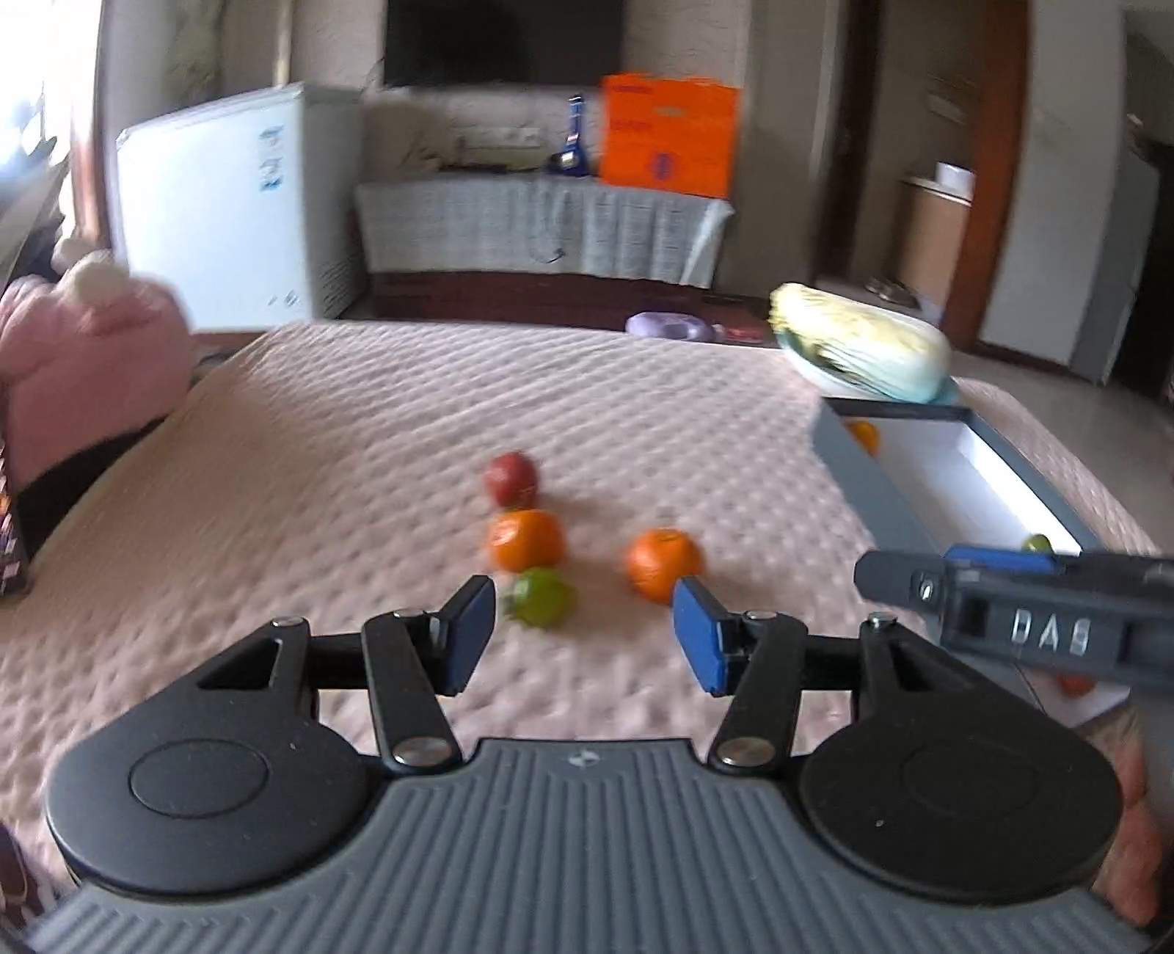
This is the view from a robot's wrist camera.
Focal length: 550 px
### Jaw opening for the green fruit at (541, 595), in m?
0.030 m.

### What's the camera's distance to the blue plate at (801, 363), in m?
0.485 m.

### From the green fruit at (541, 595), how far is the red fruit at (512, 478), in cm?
8.7 cm.

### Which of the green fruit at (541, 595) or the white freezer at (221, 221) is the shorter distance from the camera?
The green fruit.

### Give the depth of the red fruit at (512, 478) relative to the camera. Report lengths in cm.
31.2 cm.

